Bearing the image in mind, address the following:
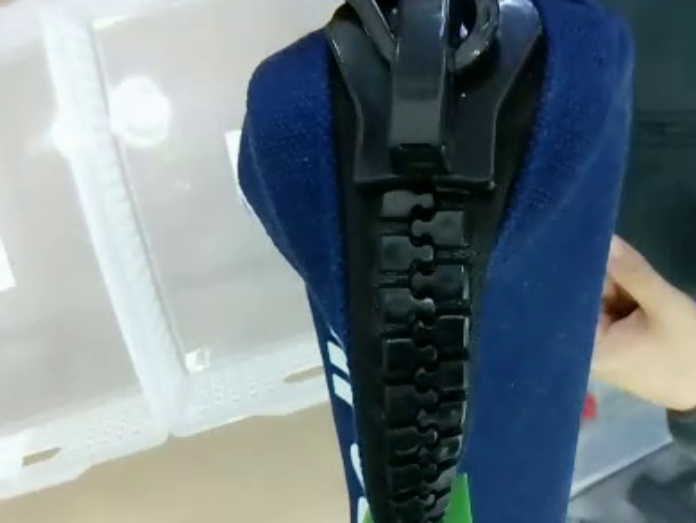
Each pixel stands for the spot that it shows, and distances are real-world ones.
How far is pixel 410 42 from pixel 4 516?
51.9cm

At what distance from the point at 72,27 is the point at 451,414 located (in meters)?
0.363

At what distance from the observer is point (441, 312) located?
90mm

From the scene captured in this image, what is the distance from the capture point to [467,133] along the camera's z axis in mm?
85

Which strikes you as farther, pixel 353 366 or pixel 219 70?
pixel 219 70

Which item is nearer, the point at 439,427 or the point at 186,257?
the point at 439,427

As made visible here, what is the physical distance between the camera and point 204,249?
450 mm

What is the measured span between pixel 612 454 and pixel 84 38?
1.568 m

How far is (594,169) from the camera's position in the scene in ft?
0.319

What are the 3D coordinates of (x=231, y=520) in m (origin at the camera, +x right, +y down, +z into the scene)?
(-0.097, 0.206, 0.492)

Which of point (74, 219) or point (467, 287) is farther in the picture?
point (74, 219)

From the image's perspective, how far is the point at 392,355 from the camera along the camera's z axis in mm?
92

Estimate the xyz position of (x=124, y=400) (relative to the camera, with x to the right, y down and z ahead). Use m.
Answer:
(-0.166, 0.098, 0.452)

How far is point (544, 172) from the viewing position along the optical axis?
0.092 meters

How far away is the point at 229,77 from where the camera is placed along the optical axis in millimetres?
434

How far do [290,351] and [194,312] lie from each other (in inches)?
2.96

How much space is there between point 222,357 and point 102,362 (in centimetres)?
8.9

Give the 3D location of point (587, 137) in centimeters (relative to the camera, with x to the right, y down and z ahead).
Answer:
(3.6, -2.0, 9.3)

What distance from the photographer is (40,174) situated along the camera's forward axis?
16.39 inches

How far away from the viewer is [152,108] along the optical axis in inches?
16.76

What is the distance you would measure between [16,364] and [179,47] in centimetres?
25.2
